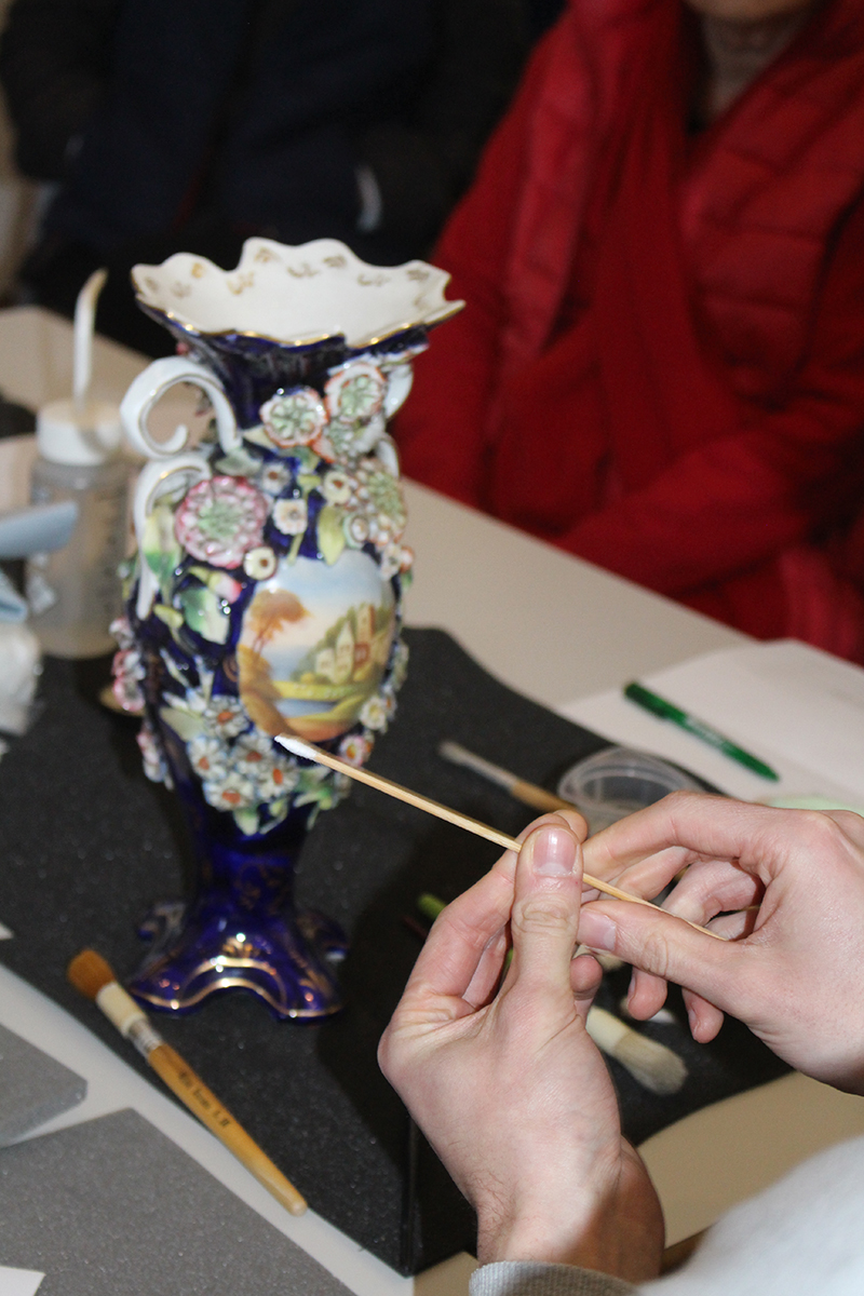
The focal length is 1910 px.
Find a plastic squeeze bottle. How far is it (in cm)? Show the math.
Location: (98, 500)
Endpoints: (76, 656), (91, 274)
Size in the image = sqrt((91 - 76)^2 + (656 - 274)^2) = 382 px
True size ≈ 18.4 cm
Depth = focal length * true size / size in the image = 1910 * 18.4 / 382 = 92.0 cm
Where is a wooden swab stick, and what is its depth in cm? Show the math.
Location: (447, 815)
Endpoints: (277, 738), (723, 935)
Size in the image = sqrt((723 - 277)^2 + (935 - 738)^2) = 488 px
True size ≈ 16.4 cm
Depth = focal length * true size / size in the image = 1910 * 16.4 / 488 = 64.2 cm
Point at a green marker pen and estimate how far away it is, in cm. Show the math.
Location: (697, 728)
Endpoints: (625, 687), (779, 779)
Size in the image = sqrt((779 - 625)^2 + (779 - 687)^2) = 179 px
True size ≈ 8.8 cm
Depth = focal length * true size / size in the image = 1910 * 8.8 / 179 = 93.9 cm
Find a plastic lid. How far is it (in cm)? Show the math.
Location: (78, 432)
Endpoints: (37, 433), (121, 430)
Size in the image = sqrt((121 - 37)^2 + (433 - 430)^2) = 84 px
True size ≈ 4.0 cm
Depth = focal length * true size / size in the image = 1910 * 4.0 / 84 = 91.0 cm
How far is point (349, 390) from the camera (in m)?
0.693
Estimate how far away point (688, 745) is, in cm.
93.0
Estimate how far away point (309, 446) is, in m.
0.701
